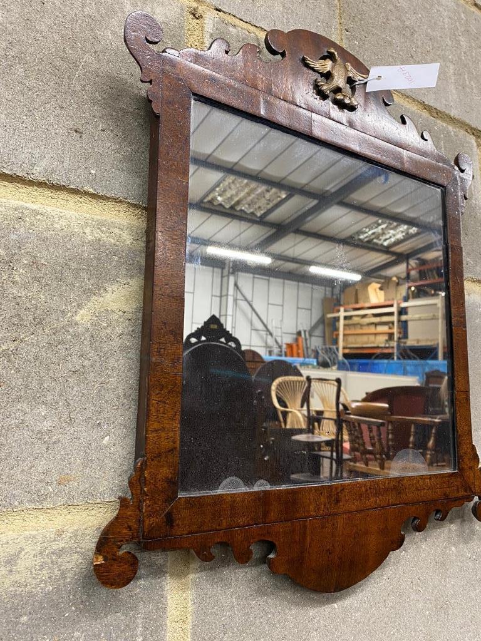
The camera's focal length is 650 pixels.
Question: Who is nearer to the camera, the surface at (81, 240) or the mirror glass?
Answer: The surface at (81, 240).

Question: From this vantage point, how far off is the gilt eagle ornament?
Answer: 64.1 centimetres.

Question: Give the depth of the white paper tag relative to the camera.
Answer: 65.3 centimetres.

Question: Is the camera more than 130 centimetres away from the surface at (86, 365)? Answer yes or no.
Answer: No.

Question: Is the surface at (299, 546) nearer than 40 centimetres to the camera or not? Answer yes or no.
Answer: No.

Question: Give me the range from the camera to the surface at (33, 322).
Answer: 50.7 centimetres.

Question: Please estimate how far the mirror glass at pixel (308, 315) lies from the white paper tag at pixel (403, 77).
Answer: 26.1 centimetres.

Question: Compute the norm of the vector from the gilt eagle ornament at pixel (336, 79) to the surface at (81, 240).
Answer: 30.1 centimetres.

